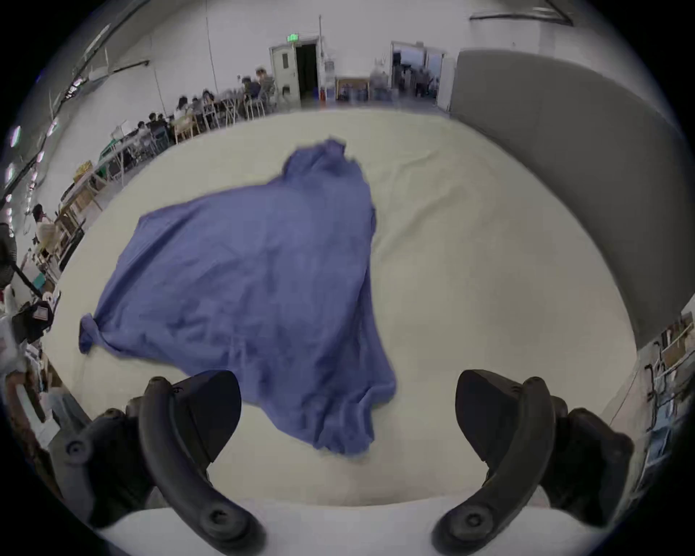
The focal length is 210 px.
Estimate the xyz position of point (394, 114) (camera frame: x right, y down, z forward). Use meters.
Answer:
(0.243, -0.853, 0.835)

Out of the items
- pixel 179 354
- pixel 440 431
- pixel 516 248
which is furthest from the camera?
pixel 516 248

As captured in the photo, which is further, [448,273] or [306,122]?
[306,122]

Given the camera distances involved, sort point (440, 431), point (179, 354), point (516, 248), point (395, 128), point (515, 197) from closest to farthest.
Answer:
point (440, 431) → point (179, 354) → point (516, 248) → point (515, 197) → point (395, 128)

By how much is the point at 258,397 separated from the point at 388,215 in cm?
29.4

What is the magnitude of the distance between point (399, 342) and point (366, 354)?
3.6cm

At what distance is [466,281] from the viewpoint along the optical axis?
9.27 inches

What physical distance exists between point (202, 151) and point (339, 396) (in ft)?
3.31

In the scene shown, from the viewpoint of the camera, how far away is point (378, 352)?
19.1 centimetres

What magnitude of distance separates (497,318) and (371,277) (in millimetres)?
166

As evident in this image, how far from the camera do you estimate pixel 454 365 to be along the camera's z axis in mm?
179

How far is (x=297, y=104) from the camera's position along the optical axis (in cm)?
449.0

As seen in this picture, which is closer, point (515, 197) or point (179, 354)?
point (179, 354)

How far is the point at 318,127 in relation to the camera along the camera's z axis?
64.0 cm

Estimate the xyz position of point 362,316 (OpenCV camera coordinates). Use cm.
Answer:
(1.6, 4.0, 21.3)

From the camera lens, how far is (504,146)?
0.59m

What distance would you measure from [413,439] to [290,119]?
1170 millimetres

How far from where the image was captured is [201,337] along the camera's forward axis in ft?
0.63

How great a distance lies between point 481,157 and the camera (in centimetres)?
50.9

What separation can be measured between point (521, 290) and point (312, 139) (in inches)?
25.52

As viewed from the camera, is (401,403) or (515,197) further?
(515,197)

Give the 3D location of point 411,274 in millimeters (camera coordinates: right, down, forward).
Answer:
(77, -5, 242)

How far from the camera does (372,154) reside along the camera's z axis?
455 mm
